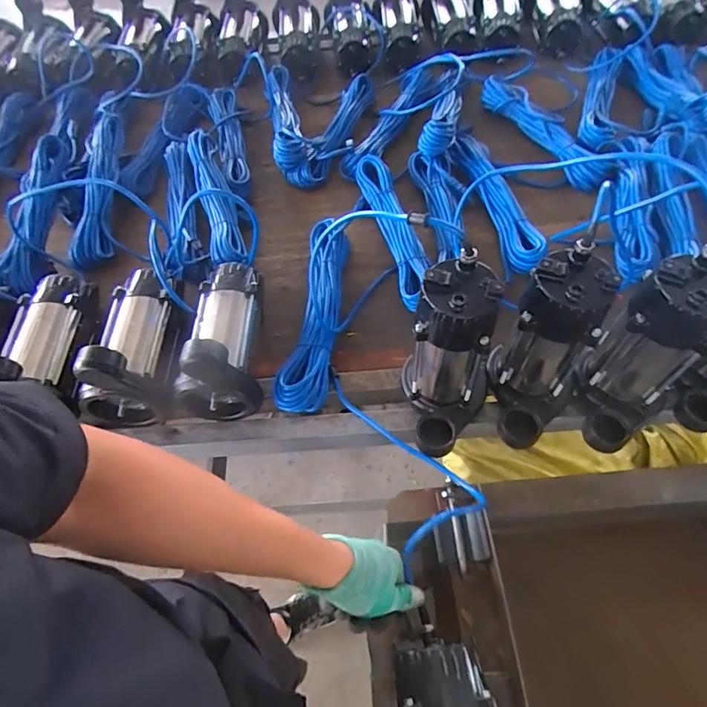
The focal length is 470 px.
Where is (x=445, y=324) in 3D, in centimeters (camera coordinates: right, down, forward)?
(9.9, -3.1, 49.7)

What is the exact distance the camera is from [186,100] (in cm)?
99.5

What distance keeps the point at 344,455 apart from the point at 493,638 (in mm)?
920

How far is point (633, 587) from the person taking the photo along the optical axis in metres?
0.697

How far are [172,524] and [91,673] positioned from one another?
16.7 centimetres

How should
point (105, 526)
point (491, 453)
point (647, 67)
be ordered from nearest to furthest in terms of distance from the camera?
point (105, 526), point (647, 67), point (491, 453)

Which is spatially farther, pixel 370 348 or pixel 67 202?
pixel 67 202

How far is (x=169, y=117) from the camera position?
106.9 centimetres

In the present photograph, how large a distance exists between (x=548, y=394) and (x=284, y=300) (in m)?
0.450

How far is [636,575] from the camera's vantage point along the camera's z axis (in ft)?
2.296

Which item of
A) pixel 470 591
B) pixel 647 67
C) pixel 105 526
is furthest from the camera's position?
pixel 647 67

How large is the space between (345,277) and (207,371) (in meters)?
0.351

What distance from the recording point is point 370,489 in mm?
1407

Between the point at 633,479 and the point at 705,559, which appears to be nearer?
the point at 633,479

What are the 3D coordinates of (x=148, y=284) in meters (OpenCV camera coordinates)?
(-0.312, -0.106, 0.710)

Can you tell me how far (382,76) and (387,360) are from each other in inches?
27.43

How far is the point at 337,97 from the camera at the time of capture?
3.396 feet

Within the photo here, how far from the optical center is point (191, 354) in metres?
0.558

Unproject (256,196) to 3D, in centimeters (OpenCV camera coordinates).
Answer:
(-20.3, -32.9, 97.4)

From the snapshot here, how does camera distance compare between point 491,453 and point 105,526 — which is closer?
point 105,526

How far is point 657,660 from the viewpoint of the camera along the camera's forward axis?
2.145 feet

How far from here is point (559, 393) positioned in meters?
0.635

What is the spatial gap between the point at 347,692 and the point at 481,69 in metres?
1.449
